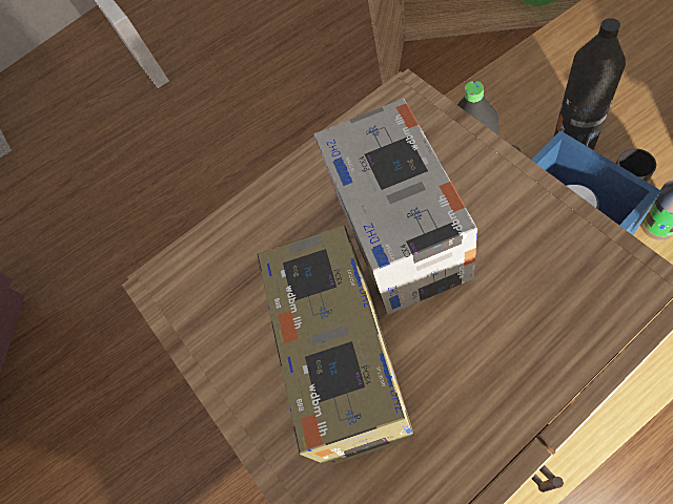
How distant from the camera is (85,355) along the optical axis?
6.202ft

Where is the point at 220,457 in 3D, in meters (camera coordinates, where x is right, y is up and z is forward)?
(-0.349, -0.620, 1.641)

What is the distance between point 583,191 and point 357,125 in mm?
688

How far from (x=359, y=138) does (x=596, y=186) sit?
74.6 cm

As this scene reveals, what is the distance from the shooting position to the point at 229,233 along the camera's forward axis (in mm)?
442

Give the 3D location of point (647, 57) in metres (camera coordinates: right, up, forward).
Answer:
(0.713, 0.449, 1.176)

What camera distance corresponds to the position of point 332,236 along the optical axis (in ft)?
1.093

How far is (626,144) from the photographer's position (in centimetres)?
108.7

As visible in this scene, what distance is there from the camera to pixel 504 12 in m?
2.205

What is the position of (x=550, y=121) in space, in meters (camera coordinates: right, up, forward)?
(0.474, 0.291, 1.150)

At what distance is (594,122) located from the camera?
3.250 feet

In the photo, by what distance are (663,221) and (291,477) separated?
2.872 ft

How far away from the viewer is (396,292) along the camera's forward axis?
35.4 cm

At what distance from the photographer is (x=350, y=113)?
474 mm

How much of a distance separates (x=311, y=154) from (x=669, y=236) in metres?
0.831

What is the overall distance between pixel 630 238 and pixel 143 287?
1.219 ft

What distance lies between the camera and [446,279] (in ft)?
1.197
